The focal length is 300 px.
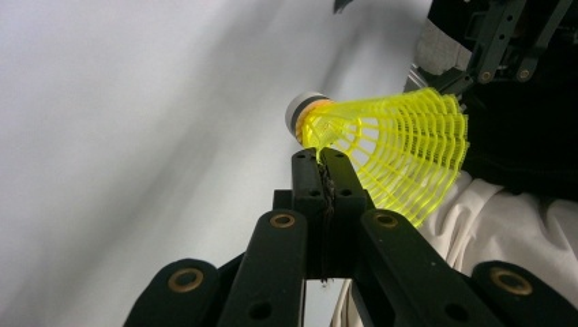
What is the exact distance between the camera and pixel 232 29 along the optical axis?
0.266m

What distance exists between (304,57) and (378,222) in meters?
0.254

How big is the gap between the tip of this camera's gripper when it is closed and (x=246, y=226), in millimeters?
138

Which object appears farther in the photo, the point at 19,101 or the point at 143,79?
the point at 143,79

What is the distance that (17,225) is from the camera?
0.172 meters

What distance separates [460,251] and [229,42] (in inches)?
12.19

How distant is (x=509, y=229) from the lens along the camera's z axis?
31.4 centimetres

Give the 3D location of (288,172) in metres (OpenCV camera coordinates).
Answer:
(-0.001, 0.008, 0.265)

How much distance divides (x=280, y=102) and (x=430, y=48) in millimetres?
1472

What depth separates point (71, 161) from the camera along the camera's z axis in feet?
0.625

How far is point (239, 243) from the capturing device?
0.232 m

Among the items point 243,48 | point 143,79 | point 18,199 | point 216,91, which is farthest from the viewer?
point 243,48

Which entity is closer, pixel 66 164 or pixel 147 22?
pixel 66 164

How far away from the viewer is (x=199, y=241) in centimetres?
21.8

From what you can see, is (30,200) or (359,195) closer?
(359,195)

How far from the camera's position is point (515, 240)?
0.308m

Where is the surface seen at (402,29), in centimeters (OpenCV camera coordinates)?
(14.9, -17.7, 38.6)

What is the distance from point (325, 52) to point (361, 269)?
0.276 metres

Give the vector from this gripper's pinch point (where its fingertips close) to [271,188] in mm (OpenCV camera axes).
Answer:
(-24, 14, 141)

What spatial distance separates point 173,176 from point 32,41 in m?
0.125

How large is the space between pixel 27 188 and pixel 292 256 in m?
0.196

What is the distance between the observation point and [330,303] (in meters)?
0.259

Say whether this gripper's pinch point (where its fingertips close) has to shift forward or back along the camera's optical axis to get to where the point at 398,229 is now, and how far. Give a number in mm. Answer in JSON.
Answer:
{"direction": "back", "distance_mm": 42}

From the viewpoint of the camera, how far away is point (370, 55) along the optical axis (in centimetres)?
34.6

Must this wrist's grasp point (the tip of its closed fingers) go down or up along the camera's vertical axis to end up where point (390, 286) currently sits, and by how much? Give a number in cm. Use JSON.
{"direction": "down", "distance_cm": 1.7}

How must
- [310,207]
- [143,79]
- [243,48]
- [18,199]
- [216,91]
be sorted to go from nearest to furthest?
1. [310,207]
2. [18,199]
3. [143,79]
4. [216,91]
5. [243,48]

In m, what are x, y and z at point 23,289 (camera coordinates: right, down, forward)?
(-0.152, 0.072, 0.169)
